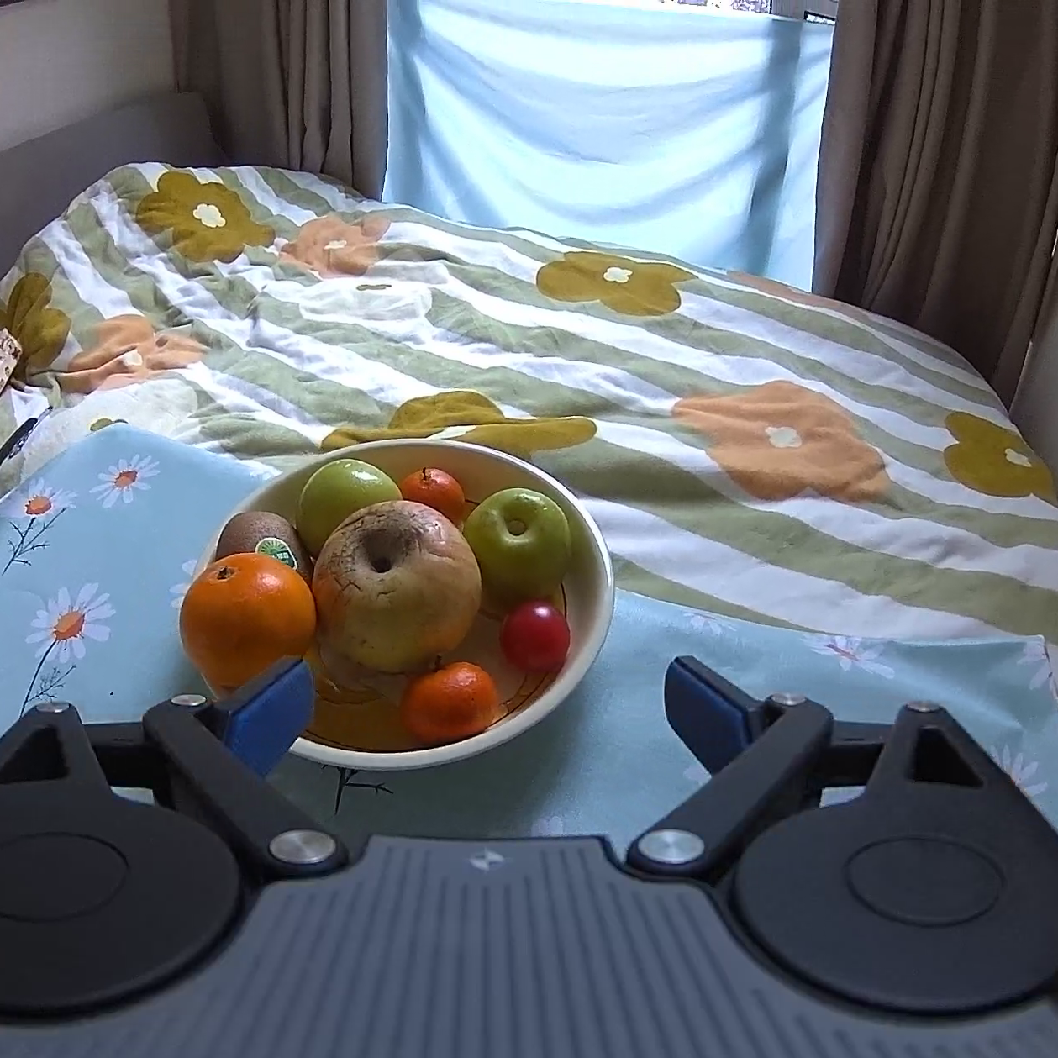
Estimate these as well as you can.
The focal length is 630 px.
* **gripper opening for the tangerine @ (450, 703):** 0.038 m
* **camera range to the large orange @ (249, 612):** 0.219 m
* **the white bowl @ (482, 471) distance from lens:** 0.342 m
